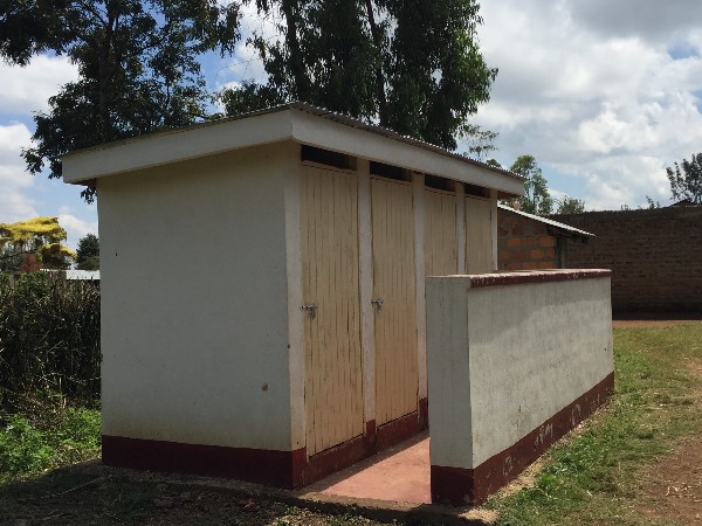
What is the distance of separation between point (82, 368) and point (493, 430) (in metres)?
6.01

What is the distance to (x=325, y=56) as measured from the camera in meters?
18.0

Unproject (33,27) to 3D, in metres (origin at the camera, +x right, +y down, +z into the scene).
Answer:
(-6.75, -5.01, 15.51)

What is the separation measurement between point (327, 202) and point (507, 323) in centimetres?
165

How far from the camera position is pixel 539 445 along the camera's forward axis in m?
5.98

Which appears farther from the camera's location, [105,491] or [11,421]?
[11,421]

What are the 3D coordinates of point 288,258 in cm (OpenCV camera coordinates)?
(-44, -3, 518)

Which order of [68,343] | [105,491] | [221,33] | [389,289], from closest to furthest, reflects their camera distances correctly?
1. [105,491]
2. [389,289]
3. [68,343]
4. [221,33]

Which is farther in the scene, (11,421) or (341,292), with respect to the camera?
(11,421)

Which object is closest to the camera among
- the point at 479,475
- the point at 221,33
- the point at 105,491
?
the point at 479,475

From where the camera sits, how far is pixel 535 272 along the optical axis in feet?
20.5

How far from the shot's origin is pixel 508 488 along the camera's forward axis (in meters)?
5.07

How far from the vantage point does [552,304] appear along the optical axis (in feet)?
21.0

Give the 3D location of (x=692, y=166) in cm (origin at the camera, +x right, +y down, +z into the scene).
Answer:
(3455, -978, 7394)

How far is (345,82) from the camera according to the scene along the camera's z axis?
17.1m

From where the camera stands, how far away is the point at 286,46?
18156 mm

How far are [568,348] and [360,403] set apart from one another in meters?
2.18

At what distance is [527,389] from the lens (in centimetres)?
568

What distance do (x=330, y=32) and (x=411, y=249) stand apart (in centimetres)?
1226

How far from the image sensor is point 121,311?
616 centimetres

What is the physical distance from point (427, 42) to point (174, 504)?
15.7 m

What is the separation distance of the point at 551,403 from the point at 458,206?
96.4 inches

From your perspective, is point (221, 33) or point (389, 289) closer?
point (389, 289)
